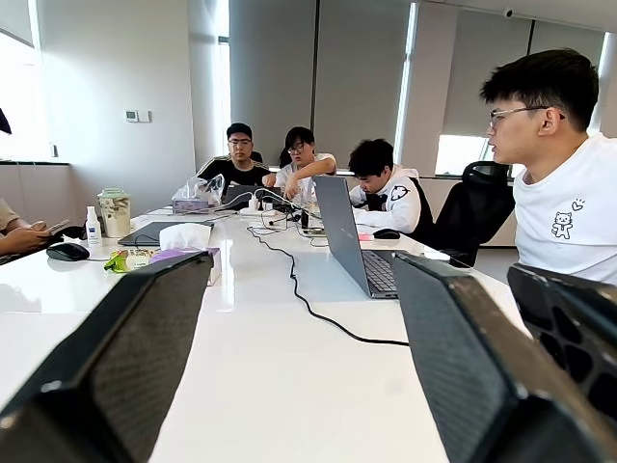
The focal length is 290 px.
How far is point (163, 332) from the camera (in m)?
0.07
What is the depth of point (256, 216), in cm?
146.9
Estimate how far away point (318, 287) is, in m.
0.62
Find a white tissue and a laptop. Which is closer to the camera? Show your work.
White tissue: at (183, 235), depth ≈ 62.0 cm
Laptop: at (145, 236), depth ≈ 93.2 cm
Compare the depths: 62.0 < 93.2
Answer: white tissue
